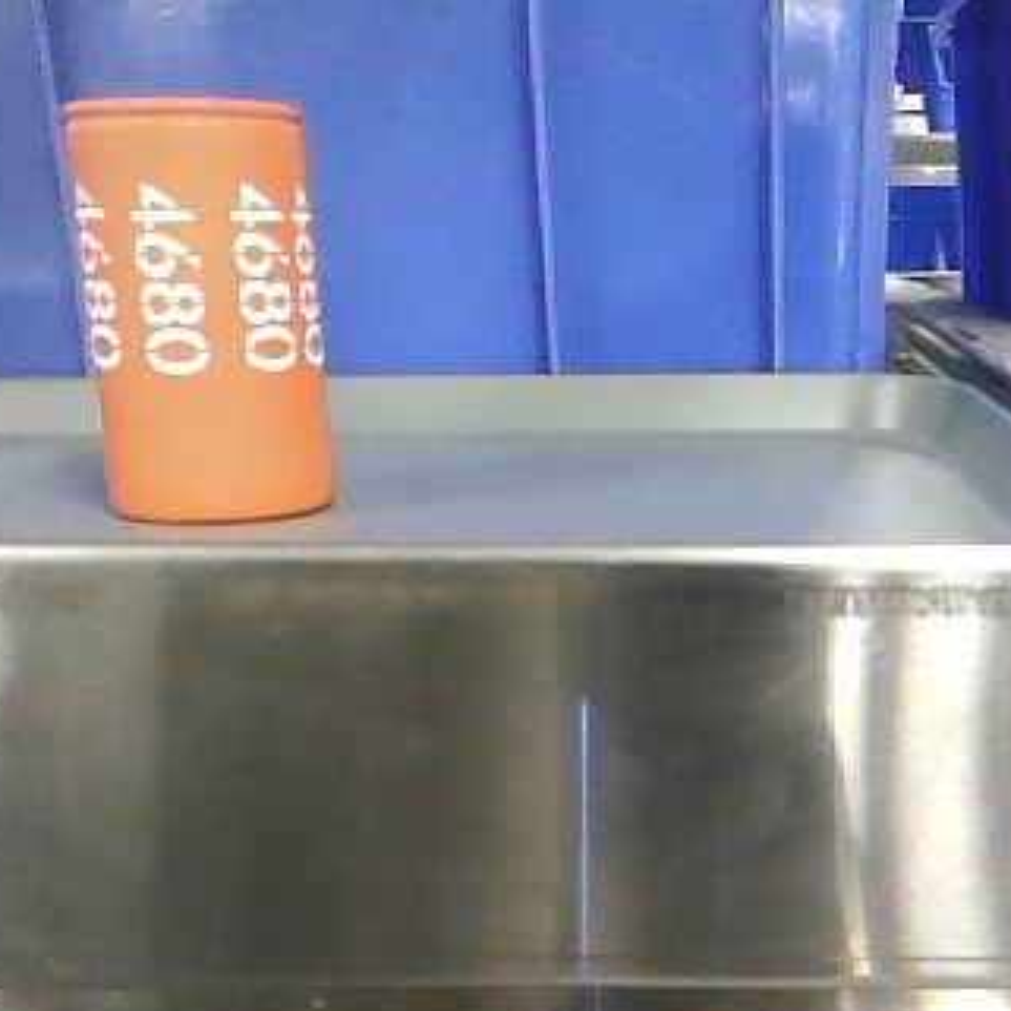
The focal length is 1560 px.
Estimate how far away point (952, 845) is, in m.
0.226
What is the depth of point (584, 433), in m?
0.453
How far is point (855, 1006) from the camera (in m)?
0.235
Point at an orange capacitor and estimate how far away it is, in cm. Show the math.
Position in the image: (199, 307)
Endpoints: (182, 100), (220, 520)
Apparent size = √((220 − 182)² + (520 − 100)²) = 422 px
Actual size ≈ 7.9 cm
Depth = focal length × actual size ÷ apparent size = 1560 × 7.9 ÷ 422 = 29.2 cm
